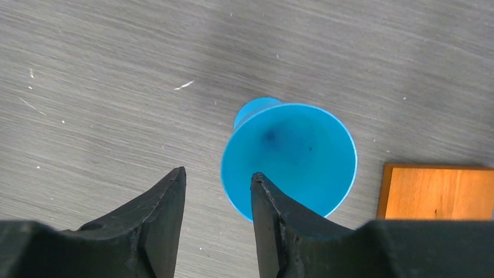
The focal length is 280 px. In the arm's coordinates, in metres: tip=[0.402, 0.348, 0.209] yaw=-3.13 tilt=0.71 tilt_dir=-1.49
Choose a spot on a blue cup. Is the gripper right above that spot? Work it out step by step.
Blue cup: pixel (305, 166)
Spot straight below the gripper: (220, 161)
Offset right in the picture ≈ 0.066 m
Offset up in the picture ≈ -0.015 m
Picture right, in the arm's axes = (cos(yaw), sin(yaw)) = (cos(-3.13), sin(-3.13)) = (-1.000, -0.012)
Picture up, in the arm's axes = (-sin(yaw), cos(yaw)) = (0.012, -1.000)
Move = offset right * picture right + offset up * picture up = 0.066 * (-1.000, -0.012) + (-0.015) * (0.012, -1.000) = (-0.066, 0.014) m
Goal = tip + move = (0.402, 0.348) + (-0.066, 0.014) = (0.336, 0.362) m
Length of the move = sqrt((-0.066)^2 + 0.014^2) = 0.067 m
Lined up (within 0.02 m)? 0.067 >= 0.02, so no
